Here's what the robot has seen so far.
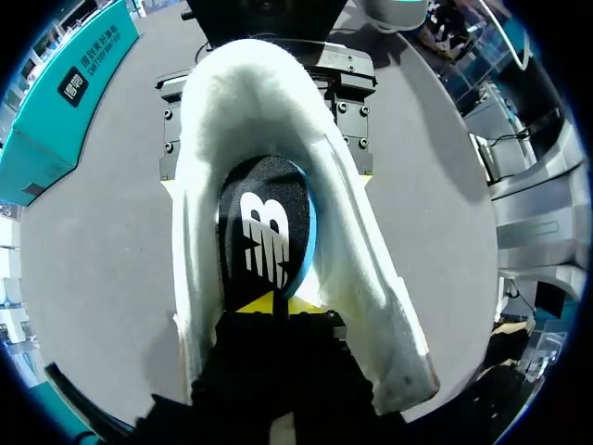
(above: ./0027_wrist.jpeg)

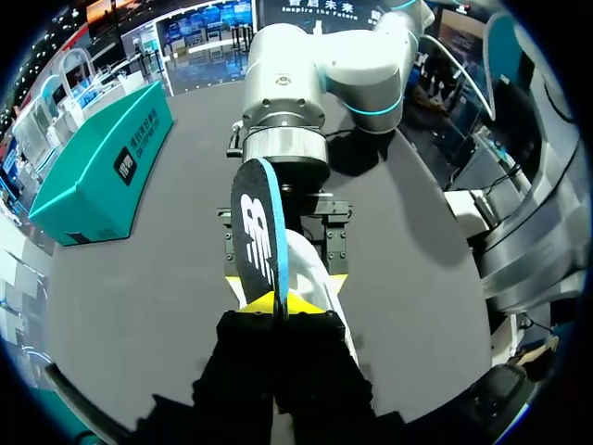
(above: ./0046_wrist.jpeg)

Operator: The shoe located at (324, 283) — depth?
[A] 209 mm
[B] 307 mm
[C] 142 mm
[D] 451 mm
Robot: C
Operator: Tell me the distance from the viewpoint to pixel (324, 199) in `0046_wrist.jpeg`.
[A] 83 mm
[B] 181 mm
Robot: B
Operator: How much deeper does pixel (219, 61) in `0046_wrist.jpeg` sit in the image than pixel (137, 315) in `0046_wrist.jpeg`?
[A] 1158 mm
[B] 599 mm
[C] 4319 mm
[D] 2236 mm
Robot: D
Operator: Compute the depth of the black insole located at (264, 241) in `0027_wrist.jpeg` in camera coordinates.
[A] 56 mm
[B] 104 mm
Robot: B
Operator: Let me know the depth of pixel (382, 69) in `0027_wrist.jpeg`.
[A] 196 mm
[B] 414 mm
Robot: A
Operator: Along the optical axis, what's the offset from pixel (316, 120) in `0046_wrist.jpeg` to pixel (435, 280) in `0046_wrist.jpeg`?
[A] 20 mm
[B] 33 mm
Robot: B
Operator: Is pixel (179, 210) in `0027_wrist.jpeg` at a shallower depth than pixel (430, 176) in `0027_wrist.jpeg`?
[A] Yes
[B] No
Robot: A
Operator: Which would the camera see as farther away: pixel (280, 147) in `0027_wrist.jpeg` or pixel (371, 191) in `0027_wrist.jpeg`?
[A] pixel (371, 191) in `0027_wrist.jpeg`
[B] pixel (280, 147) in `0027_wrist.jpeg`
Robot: A
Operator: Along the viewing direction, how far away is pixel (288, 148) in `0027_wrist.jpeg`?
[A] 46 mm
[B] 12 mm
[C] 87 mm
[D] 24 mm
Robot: C
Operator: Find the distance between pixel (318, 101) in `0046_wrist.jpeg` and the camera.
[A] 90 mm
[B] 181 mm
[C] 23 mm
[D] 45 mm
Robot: B
